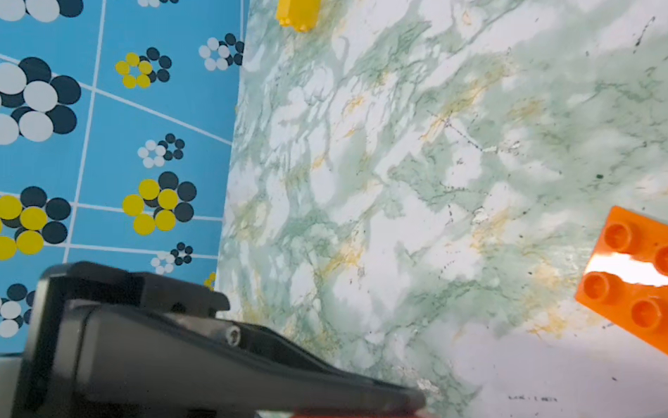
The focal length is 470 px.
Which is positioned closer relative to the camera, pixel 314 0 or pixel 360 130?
pixel 360 130

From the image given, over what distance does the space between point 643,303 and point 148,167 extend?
0.66 m

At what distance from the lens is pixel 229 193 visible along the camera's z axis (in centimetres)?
62.7

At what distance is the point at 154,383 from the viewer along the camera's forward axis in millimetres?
112

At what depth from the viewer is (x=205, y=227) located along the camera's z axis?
72.1 cm

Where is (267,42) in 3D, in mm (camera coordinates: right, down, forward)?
(-78, -189, 587)

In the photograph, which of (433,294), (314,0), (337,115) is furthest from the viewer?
(314,0)

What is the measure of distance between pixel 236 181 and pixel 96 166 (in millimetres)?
203

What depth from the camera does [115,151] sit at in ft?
2.18

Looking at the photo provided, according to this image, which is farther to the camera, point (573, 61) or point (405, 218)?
point (405, 218)

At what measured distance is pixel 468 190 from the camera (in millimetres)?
272

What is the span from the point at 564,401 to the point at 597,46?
154 mm

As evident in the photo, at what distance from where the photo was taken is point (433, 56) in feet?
1.04

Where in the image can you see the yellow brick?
(298, 3)

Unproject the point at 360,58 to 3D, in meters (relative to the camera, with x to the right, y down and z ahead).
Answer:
(0.023, -0.116, 0.395)

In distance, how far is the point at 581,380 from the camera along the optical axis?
0.659 ft

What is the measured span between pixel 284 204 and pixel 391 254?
179 mm

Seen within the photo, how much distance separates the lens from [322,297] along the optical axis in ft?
1.27
